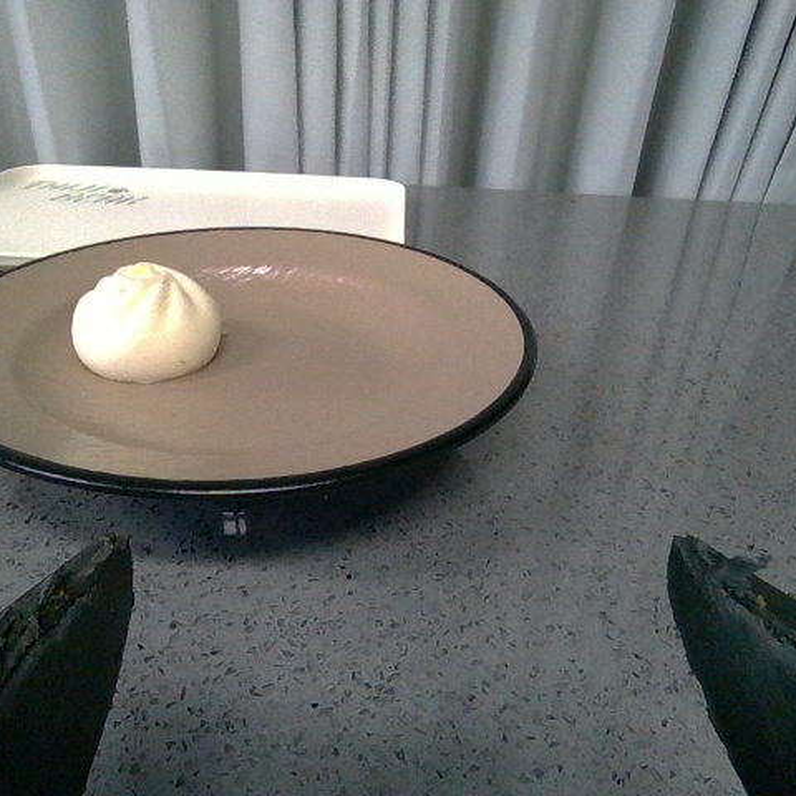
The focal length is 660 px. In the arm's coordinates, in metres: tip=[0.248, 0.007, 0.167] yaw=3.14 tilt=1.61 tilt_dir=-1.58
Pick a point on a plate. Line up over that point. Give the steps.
Plate: at (349, 359)
Spot straight below the gripper: below the picture
Gap right in the picture ≈ -0.002 m
Gap up in the picture ≈ 0.180 m
Picture right, in the arm's axes = (cos(yaw), sin(yaw)) = (cos(3.14), sin(3.14)) = (-1.000, 0.002)
Picture up, in the arm's axes = (-sin(yaw), cos(yaw)) = (-0.002, -1.000)
Move = gap right * picture right + gap up * picture up = -0.002 * (-1.000, 0.002) + 0.180 * (-0.002, -1.000) = (0.002, -0.180) m
Goal = tip + move = (0.248, 0.007) + (0.002, -0.180) = (0.250, -0.173) m
Length of the move = sqrt(0.002^2 + (-0.180)^2) = 0.180 m
Lined up before the move (within 0.02 m)? 0.180 >= 0.02, so no
